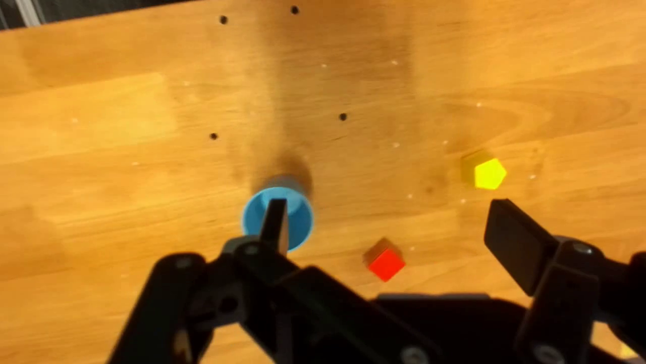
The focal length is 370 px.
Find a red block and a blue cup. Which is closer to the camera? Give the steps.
Red block: pixel (386, 264), depth: about 52.6 cm
Blue cup: pixel (300, 218), depth: about 47.3 cm
Depths: 47.3 < 52.6
Closer to the camera: blue cup
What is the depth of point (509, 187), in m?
0.519
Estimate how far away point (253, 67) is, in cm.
46.0
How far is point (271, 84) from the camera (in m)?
0.467
